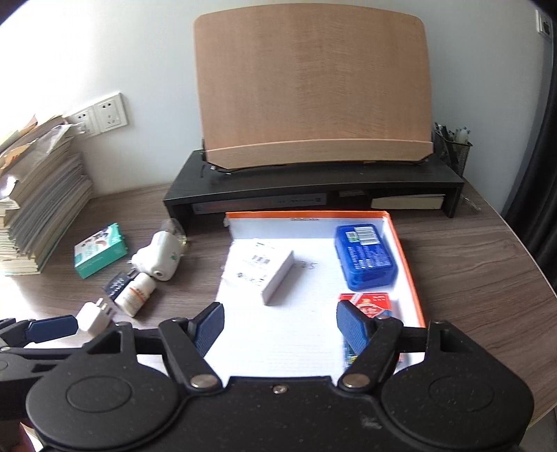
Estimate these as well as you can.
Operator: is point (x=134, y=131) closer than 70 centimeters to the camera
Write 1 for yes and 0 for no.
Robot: 1
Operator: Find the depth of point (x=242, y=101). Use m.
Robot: 0.36 meters
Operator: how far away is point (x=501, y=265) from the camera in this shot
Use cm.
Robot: 31 centimeters
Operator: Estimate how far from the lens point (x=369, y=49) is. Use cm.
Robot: 31 centimeters
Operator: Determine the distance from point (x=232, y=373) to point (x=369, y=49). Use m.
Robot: 0.49 meters
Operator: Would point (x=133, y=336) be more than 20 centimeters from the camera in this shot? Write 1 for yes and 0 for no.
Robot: 0
